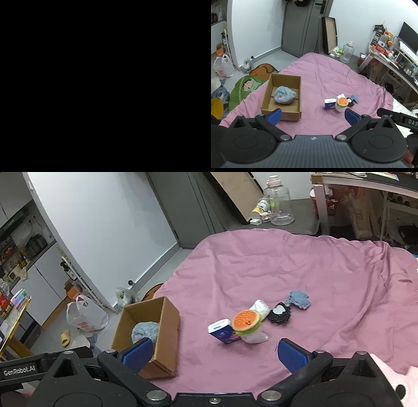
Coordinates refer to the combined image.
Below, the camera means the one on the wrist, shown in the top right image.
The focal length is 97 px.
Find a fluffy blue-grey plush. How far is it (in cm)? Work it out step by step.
Position in the image: (285, 96)
Edges: (275, 90), (292, 101)
Size in pixels = √((292 − 275)² + (101 − 90)²) = 20 px
Actual size ≈ 9.1 cm
Distance from the camera = focal length × actual size ÷ size in pixels = 97 × 9.1 ÷ 20 = 44.1 cm
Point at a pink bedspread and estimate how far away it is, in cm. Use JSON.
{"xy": [321, 77], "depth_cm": 62.2}
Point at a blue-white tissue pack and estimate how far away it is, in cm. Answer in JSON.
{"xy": [330, 103], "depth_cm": 42.5}
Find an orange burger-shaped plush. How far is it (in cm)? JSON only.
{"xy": [342, 101], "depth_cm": 41.9}
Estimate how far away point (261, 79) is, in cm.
109.2
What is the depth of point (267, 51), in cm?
142.8
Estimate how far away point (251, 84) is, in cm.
99.4
